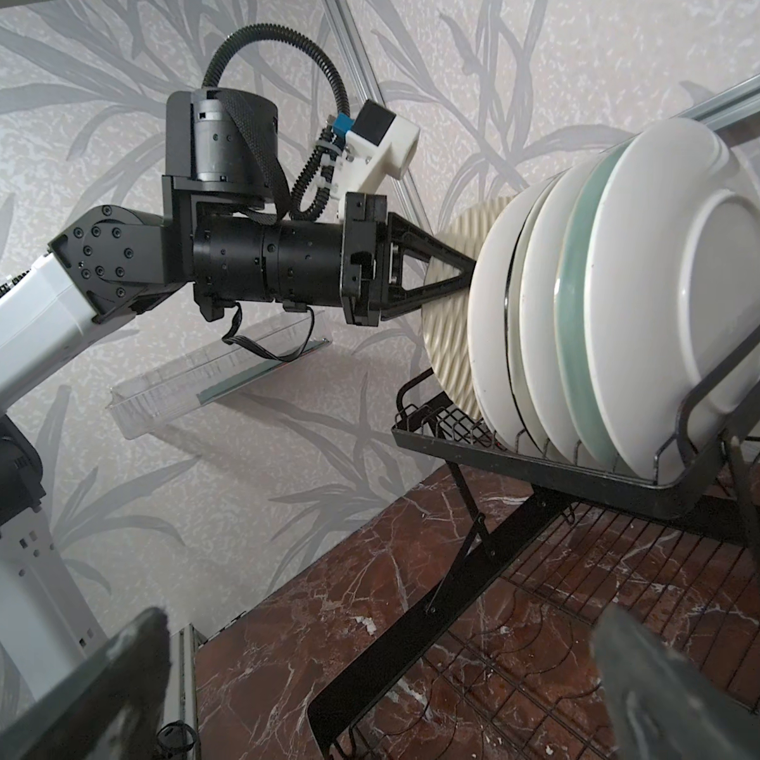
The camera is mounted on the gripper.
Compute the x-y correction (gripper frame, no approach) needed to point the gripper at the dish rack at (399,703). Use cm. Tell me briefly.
Go 2.0cm to the right and 39.8cm down.
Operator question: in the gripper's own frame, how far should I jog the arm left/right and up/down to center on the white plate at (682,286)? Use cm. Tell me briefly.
Go 14.7cm to the right and 3.4cm up.
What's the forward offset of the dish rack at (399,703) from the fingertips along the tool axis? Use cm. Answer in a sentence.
Measured along the approach axis, the fingertips are short of the dish rack at (399,703) by 20.1cm.
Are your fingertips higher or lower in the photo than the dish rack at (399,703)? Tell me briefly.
The fingertips are higher in the photo.
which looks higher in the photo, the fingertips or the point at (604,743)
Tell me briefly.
In the photo, the fingertips appear higher than the point at (604,743).
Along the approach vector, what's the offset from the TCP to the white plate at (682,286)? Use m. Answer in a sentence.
Only counting the approach direction, the white plate at (682,286) is forward of the fingertip plane by 0.145m.
